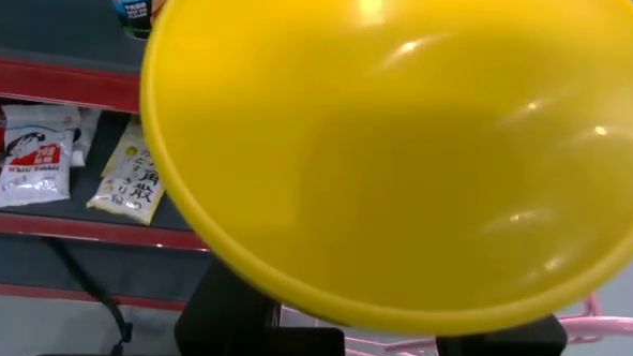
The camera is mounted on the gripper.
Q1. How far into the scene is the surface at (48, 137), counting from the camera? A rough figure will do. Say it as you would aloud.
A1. seven hundred twenty-three millimetres

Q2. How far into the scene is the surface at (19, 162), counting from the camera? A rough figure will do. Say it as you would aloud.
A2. seven hundred one millimetres

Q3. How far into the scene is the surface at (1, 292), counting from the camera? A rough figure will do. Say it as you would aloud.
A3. one thousand twelve millimetres

